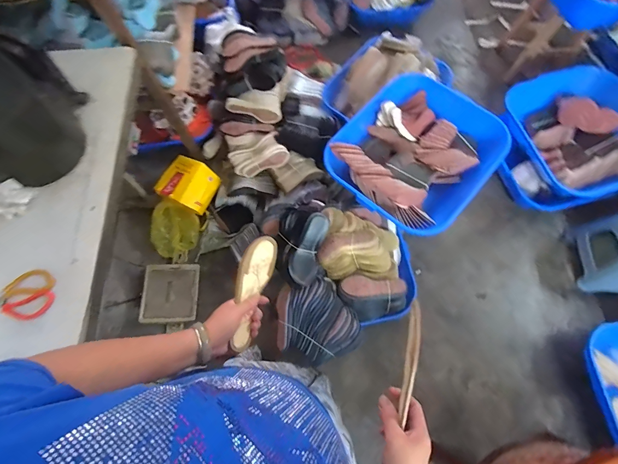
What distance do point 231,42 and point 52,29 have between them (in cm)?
63.1

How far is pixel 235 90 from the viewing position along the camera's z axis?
1.43 meters

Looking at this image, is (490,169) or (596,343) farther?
(596,343)

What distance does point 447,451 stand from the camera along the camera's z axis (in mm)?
1266

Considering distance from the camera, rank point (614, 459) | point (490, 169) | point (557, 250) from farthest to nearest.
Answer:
1. point (557, 250)
2. point (490, 169)
3. point (614, 459)

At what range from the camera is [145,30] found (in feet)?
4.21

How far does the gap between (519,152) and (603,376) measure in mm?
1026

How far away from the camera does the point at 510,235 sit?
1.54 metres

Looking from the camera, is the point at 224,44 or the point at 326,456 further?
the point at 224,44

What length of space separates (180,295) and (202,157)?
0.73 metres

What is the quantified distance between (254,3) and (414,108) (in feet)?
4.69

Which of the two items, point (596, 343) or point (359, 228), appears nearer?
point (359, 228)

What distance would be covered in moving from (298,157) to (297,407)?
1.28 m

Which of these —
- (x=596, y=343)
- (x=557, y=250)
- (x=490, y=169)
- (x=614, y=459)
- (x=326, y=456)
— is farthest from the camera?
(x=557, y=250)

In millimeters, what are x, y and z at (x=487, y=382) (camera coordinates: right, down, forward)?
(759, 638, 1367)

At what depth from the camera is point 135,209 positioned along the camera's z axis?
5.470 feet

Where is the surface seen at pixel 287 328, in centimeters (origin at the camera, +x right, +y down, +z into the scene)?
(-7.4, 33.0, 110.6)

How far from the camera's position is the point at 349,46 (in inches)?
82.76

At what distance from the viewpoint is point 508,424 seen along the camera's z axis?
52.87 inches

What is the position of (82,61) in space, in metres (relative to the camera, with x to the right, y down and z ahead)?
(-0.708, -0.534, 1.005)

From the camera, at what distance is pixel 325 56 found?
2.11 metres

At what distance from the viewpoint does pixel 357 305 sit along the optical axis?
1144mm

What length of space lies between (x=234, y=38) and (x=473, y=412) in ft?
6.24
